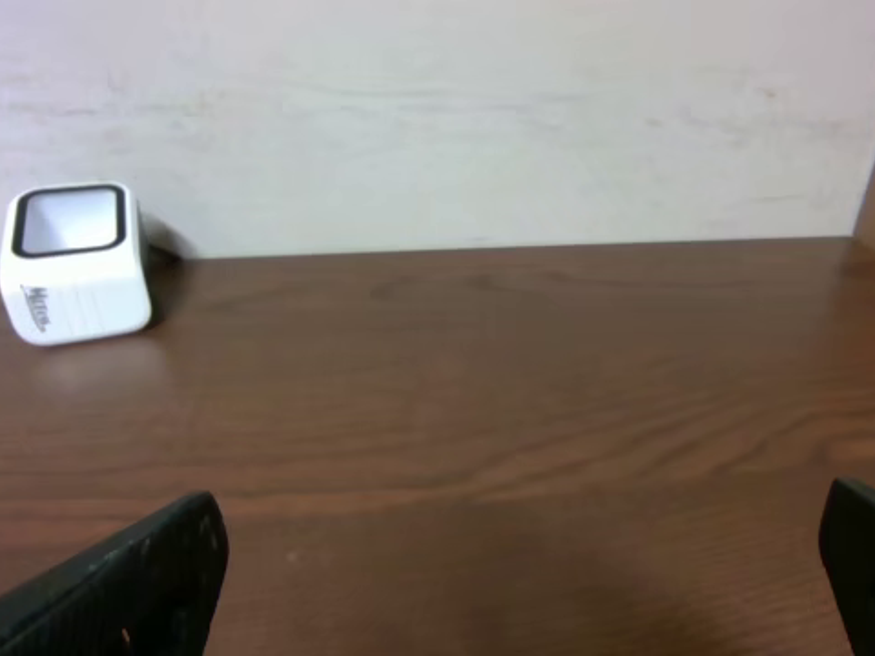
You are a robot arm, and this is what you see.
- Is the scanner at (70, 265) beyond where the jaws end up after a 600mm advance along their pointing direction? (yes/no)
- no
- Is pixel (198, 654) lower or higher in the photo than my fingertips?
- lower
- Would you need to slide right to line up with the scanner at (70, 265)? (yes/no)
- no
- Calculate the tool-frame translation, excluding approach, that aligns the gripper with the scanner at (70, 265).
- left: 309mm and down: 60mm
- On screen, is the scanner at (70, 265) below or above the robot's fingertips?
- above
